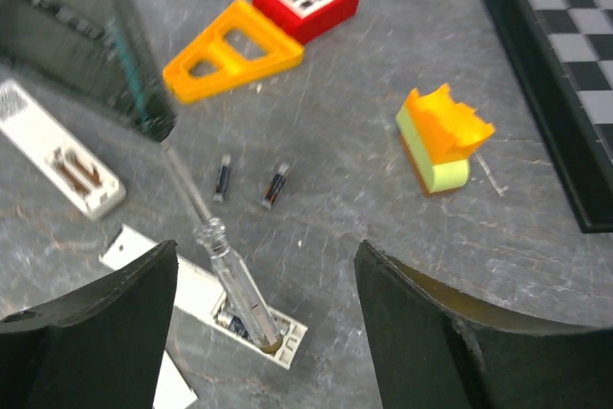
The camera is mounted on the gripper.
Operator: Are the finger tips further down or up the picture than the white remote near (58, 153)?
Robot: down
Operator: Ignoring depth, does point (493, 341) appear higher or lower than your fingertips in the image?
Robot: lower
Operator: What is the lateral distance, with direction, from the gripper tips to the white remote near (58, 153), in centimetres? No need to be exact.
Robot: 17 cm left
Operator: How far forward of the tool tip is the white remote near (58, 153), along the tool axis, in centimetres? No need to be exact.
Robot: 14 cm
